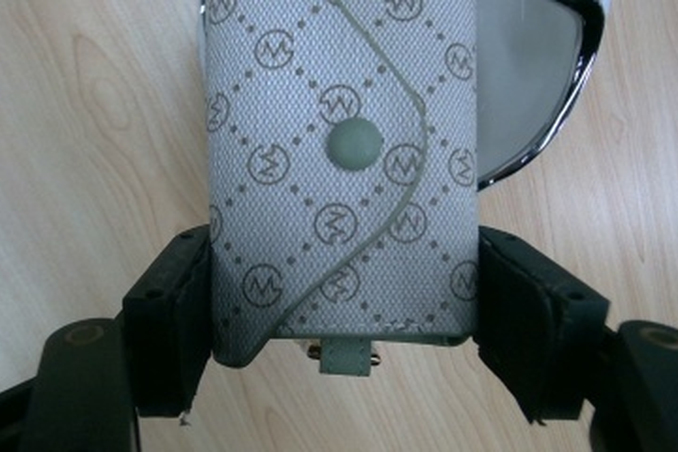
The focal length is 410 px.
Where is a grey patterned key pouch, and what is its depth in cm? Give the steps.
Pixel: (341, 78)
Endpoints: (211, 188), (474, 185)
Size in pixels = sqrt((474 - 211)^2 + (188 - 185)^2) = 263 px
Physical size: about 5.1 cm
Distance = focal length * physical size / size in pixels = 410 * 5.1 / 263 = 8.0 cm
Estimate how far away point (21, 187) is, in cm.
18.8
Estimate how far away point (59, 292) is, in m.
0.199
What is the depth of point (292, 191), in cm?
7.6
